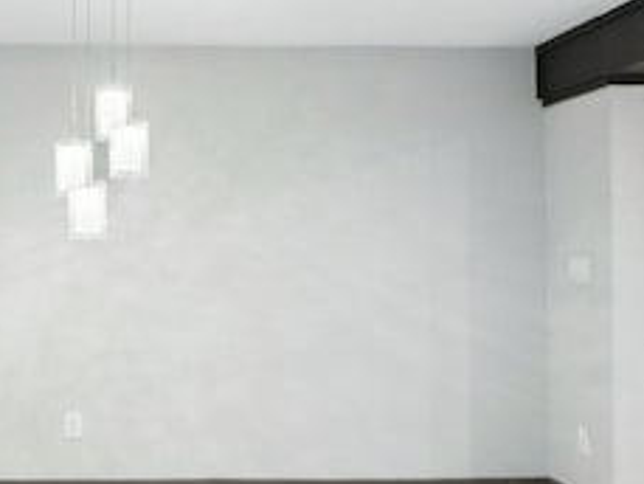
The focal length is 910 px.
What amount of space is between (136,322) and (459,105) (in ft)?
7.06

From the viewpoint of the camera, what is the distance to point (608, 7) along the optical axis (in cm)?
450

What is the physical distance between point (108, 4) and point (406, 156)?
1912 millimetres

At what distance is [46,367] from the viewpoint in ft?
15.6

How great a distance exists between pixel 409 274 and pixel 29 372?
7.08 feet

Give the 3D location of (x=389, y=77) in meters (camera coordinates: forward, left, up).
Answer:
(5.21, -0.34, 0.90)

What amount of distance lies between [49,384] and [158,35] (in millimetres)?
1947

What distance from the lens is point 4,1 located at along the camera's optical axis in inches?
154

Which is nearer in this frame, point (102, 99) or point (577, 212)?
point (102, 99)

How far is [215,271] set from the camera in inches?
195

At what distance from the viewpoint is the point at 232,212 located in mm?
4990

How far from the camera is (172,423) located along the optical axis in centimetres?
489

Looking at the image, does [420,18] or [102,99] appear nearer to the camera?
[102,99]

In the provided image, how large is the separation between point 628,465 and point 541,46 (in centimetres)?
226

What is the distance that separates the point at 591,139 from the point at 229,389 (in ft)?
7.41

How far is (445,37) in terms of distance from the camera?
504 cm

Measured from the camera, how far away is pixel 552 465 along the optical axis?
526cm

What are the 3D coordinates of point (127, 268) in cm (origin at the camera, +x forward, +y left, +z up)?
(486, 107, -15)

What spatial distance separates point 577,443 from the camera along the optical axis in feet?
16.5

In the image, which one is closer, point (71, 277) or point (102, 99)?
point (102, 99)

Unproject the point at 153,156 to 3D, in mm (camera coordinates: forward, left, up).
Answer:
(4901, 932, 468)
